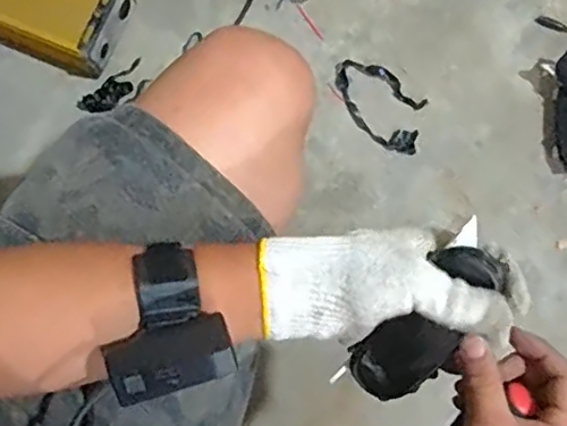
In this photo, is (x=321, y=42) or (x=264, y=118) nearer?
(x=264, y=118)

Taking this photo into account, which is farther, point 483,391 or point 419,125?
point 419,125

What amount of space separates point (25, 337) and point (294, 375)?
18.20 inches

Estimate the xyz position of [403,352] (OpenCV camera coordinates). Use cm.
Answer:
(7.9, 9.2, 42.7)

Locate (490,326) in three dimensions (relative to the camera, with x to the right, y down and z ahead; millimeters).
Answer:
(121, 66, 379)

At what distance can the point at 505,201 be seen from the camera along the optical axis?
82.2 centimetres

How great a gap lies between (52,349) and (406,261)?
0.212 metres

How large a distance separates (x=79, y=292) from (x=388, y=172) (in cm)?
53.2

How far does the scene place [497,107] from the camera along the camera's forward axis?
84.4cm

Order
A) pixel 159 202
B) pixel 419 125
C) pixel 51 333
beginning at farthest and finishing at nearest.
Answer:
pixel 419 125
pixel 159 202
pixel 51 333

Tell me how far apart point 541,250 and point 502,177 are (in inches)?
4.06

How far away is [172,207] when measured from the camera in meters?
0.439

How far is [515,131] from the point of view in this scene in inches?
33.03

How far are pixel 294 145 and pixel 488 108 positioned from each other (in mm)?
451

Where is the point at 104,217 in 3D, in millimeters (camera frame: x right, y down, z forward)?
(-119, 3, 433)

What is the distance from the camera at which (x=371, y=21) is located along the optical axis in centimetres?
87.4

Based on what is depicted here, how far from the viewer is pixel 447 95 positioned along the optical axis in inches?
33.51

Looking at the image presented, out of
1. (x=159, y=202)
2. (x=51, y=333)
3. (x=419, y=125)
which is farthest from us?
(x=419, y=125)

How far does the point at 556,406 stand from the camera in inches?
15.37

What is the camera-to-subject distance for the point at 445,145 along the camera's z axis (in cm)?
83.3

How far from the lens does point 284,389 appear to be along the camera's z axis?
0.783 metres

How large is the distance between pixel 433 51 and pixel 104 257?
613 millimetres
